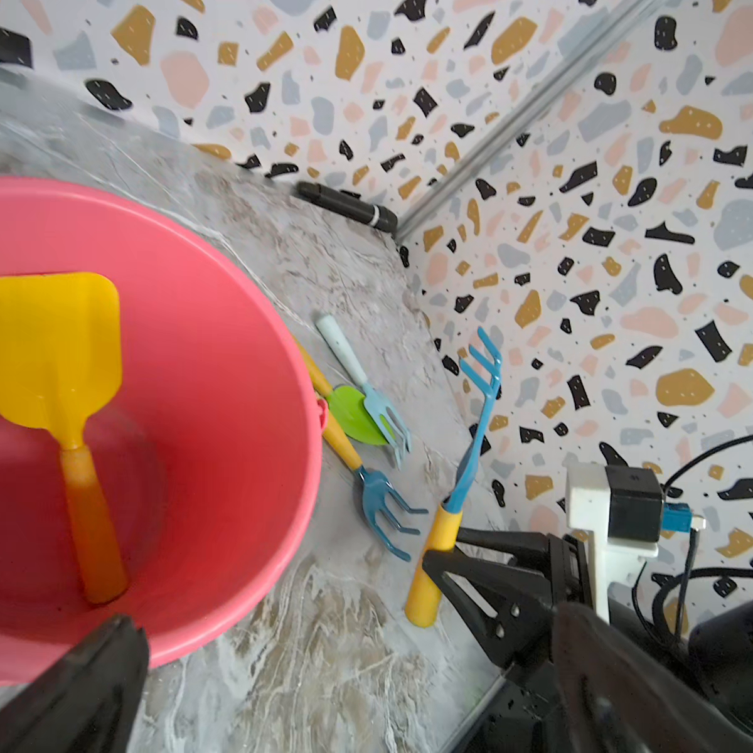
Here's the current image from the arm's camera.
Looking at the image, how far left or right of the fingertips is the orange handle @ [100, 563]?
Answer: 16.6 cm left
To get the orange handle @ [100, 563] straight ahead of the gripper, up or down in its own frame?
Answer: down
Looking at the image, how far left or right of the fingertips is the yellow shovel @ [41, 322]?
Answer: 17.2 cm left
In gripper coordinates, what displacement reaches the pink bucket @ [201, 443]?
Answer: 11.4 cm left / 9.1 cm down / 21.0 cm forward
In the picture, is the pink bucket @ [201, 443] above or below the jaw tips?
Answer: above
